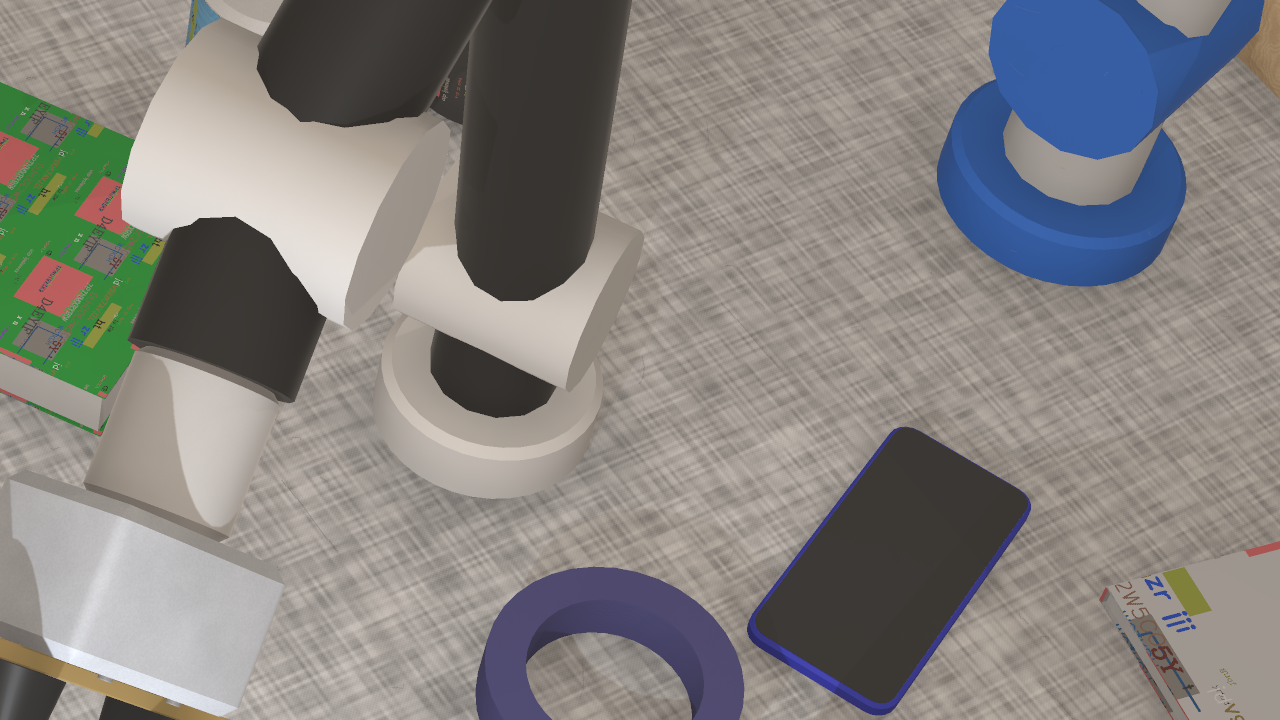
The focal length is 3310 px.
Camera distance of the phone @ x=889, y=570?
roughly 1.5 meters
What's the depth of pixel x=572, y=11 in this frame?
roughly 1.2 meters
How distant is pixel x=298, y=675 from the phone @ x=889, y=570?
roughly 0.3 meters
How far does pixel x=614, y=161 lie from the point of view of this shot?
roughly 1.6 meters
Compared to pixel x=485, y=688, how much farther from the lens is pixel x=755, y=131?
roughly 0.3 meters
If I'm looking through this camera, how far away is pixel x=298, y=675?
roughly 1.4 meters
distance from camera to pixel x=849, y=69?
roughly 1.7 meters
